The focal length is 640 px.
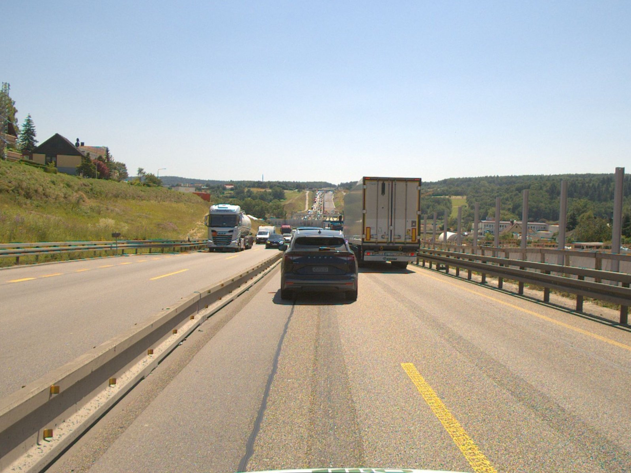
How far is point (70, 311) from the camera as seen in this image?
41.3ft

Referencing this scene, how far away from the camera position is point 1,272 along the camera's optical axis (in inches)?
971

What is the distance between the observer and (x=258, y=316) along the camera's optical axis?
39.2 ft

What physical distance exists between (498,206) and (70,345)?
31.8m

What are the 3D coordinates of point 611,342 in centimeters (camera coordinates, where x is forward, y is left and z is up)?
(941, -441, -151)

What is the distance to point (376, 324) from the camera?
10994 mm

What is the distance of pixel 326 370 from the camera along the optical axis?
7233mm

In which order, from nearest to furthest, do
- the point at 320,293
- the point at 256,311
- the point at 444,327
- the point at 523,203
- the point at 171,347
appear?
the point at 171,347
the point at 444,327
the point at 256,311
the point at 320,293
the point at 523,203

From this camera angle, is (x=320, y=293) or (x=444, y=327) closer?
(x=444, y=327)

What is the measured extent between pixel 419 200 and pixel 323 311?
1582cm

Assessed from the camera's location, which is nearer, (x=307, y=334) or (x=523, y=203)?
(x=307, y=334)

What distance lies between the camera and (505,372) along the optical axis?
7.24m

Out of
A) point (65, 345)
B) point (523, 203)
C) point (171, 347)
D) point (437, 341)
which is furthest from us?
point (523, 203)

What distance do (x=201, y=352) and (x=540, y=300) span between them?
10430 millimetres

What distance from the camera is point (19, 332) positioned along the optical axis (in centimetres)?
1003

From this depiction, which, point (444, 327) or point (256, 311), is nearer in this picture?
point (444, 327)

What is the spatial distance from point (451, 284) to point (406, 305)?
22.3 ft

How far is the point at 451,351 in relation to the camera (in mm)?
8581

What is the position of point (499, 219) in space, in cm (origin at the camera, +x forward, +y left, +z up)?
(3714, -1077, 94)

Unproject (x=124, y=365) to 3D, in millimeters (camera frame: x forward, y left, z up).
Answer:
(6157, 1831, -1176)

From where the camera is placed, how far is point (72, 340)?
920cm

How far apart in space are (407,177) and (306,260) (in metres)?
14.8

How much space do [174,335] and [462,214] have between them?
40623mm
